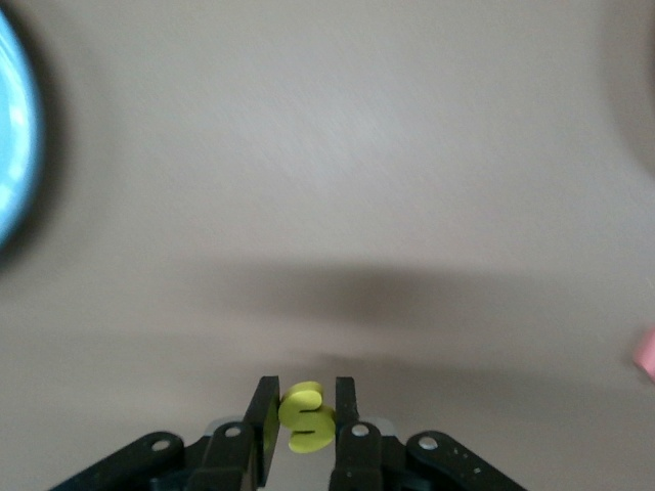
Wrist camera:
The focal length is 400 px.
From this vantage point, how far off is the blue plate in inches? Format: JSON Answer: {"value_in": 8.5}
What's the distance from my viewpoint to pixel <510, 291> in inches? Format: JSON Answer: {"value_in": 8.7}
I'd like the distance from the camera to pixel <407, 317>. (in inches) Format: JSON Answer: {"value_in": 8.9}
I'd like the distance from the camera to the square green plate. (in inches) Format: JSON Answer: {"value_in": null}
